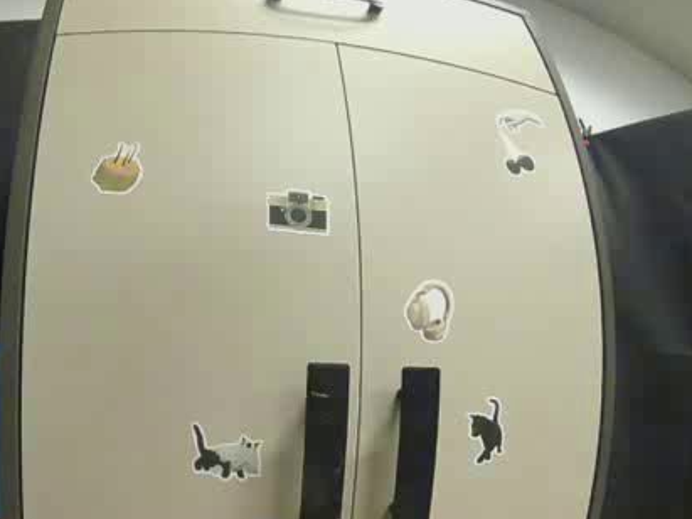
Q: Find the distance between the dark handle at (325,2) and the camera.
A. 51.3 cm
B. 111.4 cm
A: A. 51.3 cm
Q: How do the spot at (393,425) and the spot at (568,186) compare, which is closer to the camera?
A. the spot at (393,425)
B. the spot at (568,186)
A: A. the spot at (393,425)
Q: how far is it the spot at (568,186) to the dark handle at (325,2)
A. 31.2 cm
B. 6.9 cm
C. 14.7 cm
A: A. 31.2 cm
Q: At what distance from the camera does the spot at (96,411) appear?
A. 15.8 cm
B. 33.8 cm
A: B. 33.8 cm
